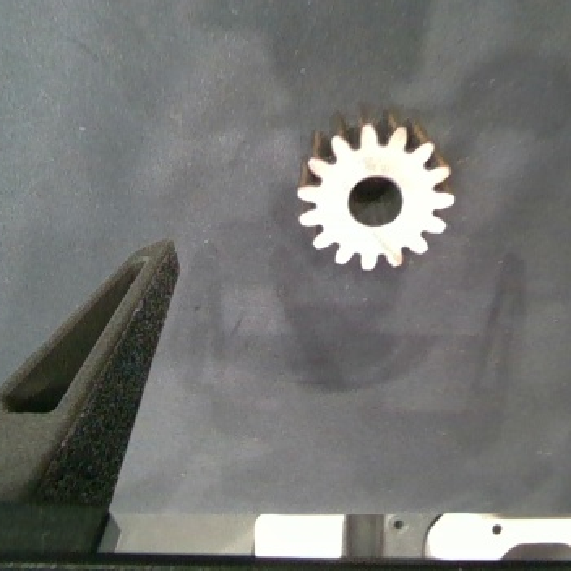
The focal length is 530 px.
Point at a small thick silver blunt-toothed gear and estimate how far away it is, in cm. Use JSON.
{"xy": [377, 171], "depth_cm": 13.9}
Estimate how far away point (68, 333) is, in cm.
9.0
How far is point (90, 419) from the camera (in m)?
0.079
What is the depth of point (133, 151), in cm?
15.6
